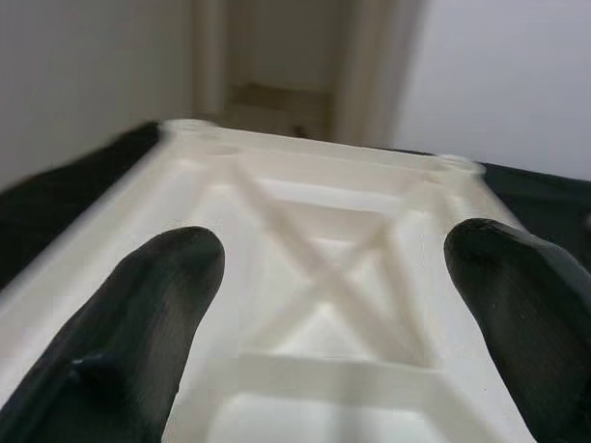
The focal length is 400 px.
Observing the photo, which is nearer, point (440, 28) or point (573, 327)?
point (573, 327)

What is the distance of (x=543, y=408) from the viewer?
66 mm

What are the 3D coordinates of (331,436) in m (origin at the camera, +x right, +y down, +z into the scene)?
(0.016, 0.096, 0.175)

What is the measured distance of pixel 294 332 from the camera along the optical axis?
0.741 ft

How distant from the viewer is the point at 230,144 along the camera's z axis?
38.8cm

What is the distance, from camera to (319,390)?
0.643ft

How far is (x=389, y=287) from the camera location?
285mm

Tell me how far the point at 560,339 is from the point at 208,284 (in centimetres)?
7.0

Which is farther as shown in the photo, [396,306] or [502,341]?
[396,306]

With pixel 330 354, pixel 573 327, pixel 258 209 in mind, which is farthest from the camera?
pixel 258 209

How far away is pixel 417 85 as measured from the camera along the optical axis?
474mm

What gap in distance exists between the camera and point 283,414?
0.181 meters

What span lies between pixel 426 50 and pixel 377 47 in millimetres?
416

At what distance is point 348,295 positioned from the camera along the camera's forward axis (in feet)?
0.864

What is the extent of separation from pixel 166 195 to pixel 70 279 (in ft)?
0.429

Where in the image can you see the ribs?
(329, 267)

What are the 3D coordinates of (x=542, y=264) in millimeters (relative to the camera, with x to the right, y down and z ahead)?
(44, 8, 69)
